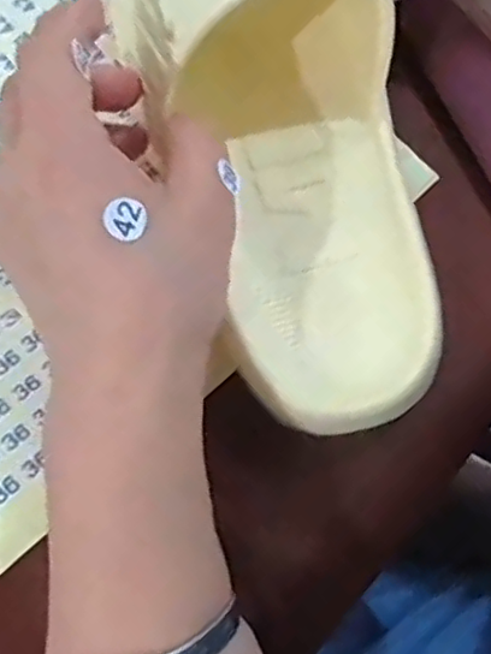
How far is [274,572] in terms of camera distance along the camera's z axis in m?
0.269

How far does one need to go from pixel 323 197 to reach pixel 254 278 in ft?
0.144

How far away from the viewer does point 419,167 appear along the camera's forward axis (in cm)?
31.0

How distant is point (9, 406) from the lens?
30.2cm

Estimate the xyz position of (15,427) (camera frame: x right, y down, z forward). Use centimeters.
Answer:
(-8.5, 3.8, 29.8)

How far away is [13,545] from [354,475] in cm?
12.6

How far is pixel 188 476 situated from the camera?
0.242 metres

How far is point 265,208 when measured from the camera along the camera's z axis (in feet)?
0.951

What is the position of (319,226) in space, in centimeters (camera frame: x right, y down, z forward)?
(2.9, -3.8, 28.4)

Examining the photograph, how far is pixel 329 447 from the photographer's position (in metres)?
0.285

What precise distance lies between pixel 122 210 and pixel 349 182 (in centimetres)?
9.9

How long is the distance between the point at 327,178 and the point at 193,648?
17.4 centimetres

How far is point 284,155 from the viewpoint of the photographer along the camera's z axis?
29.8cm

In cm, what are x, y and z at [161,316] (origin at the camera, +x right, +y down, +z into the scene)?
(-2.4, -0.3, 23.3)

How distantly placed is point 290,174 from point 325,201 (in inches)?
0.74

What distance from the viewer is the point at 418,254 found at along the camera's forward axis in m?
0.278

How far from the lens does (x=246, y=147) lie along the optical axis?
11.79 inches

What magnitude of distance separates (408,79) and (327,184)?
0.069m
